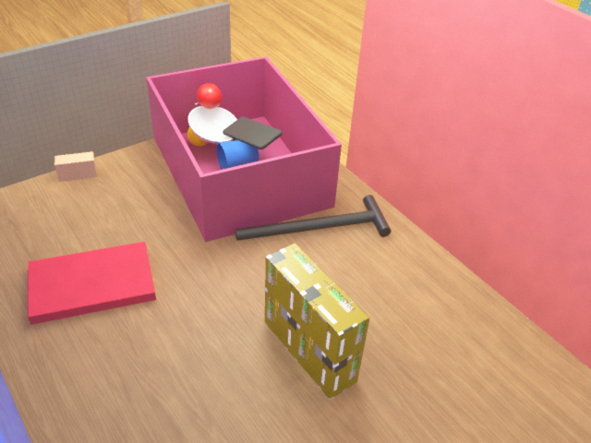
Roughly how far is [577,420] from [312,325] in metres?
0.465

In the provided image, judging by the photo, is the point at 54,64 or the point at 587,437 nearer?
the point at 587,437

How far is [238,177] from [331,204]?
254 millimetres

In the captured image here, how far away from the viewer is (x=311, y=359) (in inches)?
40.56

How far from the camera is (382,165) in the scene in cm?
193.9

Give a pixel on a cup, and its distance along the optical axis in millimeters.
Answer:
(235, 154), 1414 millimeters

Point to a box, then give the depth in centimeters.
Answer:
(89, 282), 116.7 centimeters

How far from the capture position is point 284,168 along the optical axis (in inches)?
49.38

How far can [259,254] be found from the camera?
50.13 inches

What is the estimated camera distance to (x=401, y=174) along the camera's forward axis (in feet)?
6.167

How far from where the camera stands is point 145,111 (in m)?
1.744

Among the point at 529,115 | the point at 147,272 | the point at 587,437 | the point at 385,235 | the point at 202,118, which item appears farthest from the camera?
the point at 202,118

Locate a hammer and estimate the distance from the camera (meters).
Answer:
(320, 222), 1.319 meters

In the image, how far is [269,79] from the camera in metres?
1.546

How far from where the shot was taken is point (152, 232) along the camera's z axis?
1.308 m

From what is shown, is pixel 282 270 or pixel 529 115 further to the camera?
pixel 529 115

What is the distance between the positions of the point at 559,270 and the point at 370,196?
0.517 meters

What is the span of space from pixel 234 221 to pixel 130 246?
212mm

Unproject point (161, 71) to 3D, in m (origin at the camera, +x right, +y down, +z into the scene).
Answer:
(-0.365, -0.407, 1.700)

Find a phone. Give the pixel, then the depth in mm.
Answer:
[252,133], 1438 mm

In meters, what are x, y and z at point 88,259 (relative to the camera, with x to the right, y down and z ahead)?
(-0.400, 0.074, 1.210)
